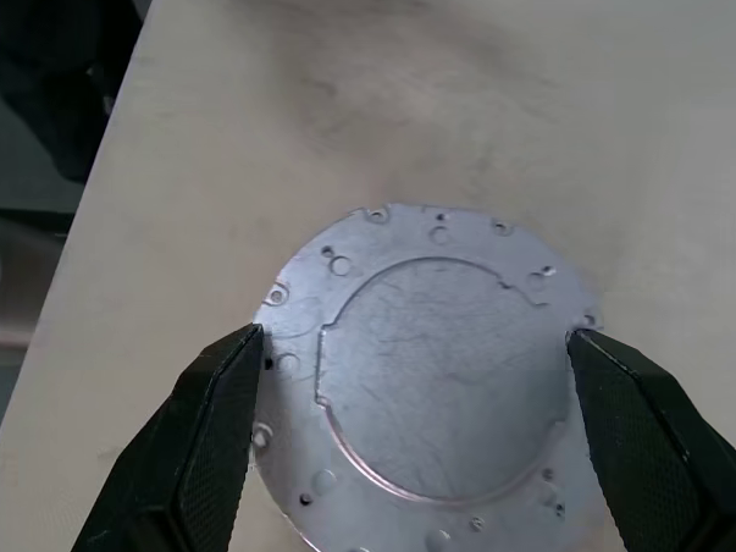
The difference in camera distance, the spot at pixel (x=244, y=67) minus the spot at pixel (x=570, y=341), is 10.8 cm.
The round silver metal lid at (x=432, y=376) appears at a camera distance of 9.9 cm.
The spot at pixel (x=193, y=412) is at a depth of 7.1 cm.
From the spot at pixel (x=397, y=224) to the round silver metal lid at (x=432, y=376) it is 3.6 cm.
